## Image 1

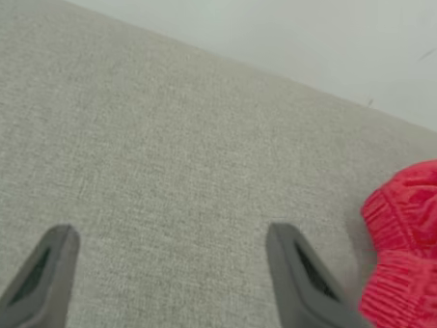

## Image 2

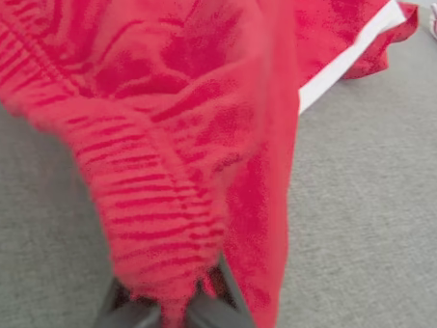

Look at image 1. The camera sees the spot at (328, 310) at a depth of 8.0 cm.
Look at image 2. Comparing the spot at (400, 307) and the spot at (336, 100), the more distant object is the spot at (336, 100).
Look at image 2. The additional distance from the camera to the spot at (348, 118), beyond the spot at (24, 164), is 12.6 cm.
